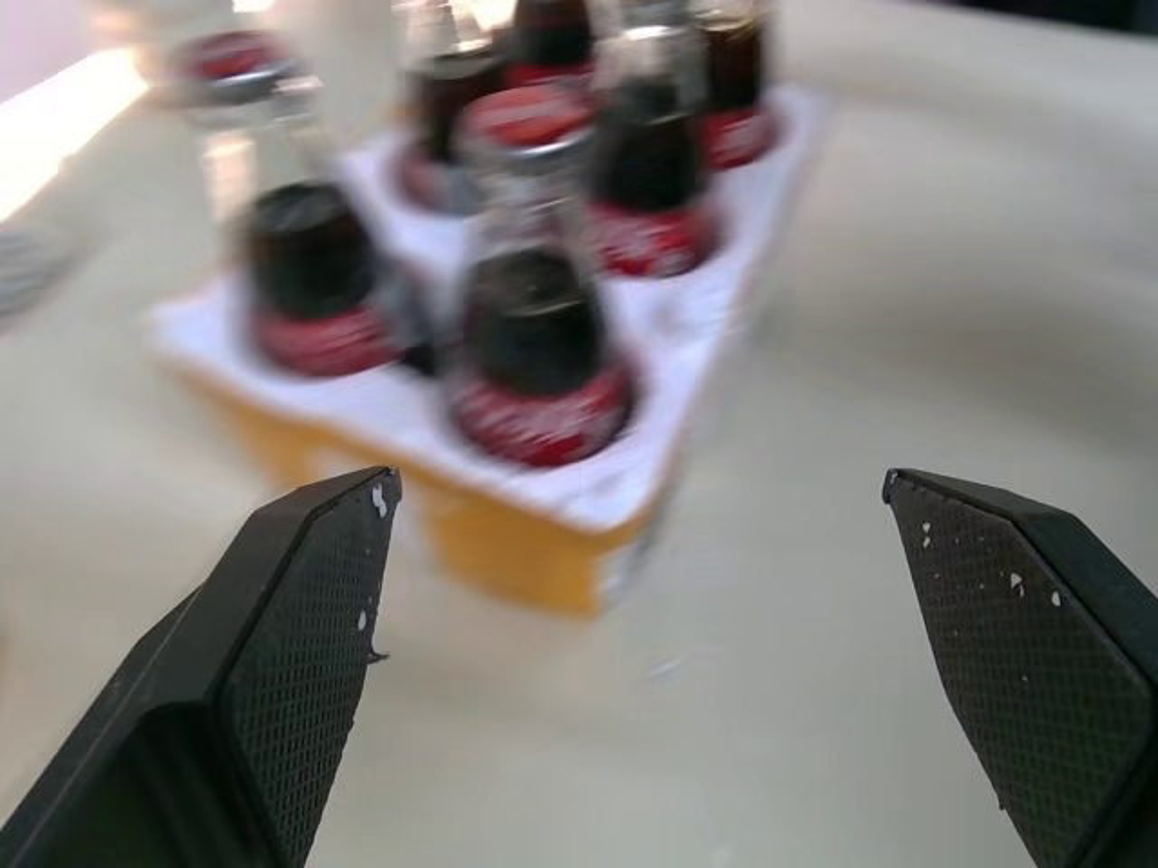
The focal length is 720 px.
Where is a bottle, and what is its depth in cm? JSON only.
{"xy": [540, 384], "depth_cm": 19.9}
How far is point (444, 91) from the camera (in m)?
0.26
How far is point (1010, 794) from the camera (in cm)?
7.4
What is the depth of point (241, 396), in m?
0.23
